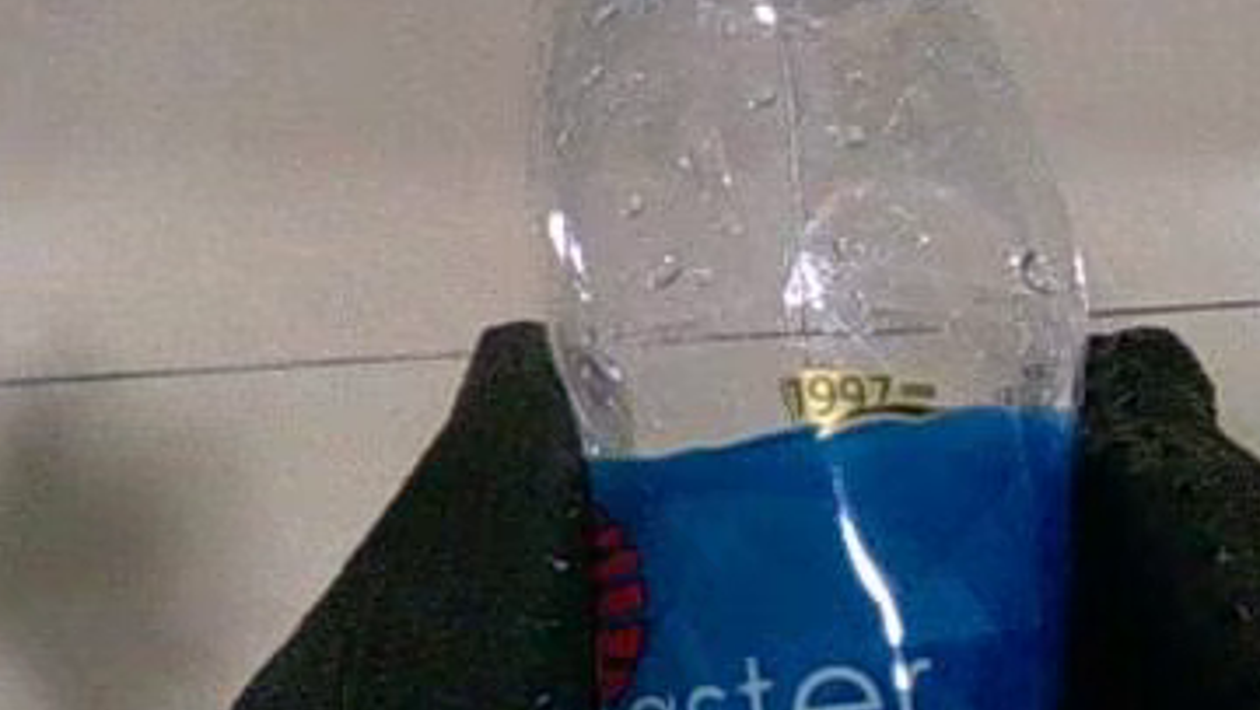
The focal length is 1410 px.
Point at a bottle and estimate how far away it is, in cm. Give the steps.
Location: (817, 292)
Edge pixels: (560, 370), (1075, 353)
Apparent size = √((1075 - 560)² + (370 - 353)²) = 515 px
Real size ≈ 3.2 cm
Depth = focal length · real size / apparent size = 1410 · 3.2 / 515 = 8.8 cm
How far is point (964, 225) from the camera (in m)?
0.09
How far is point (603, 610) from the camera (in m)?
0.08
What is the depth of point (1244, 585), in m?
0.07
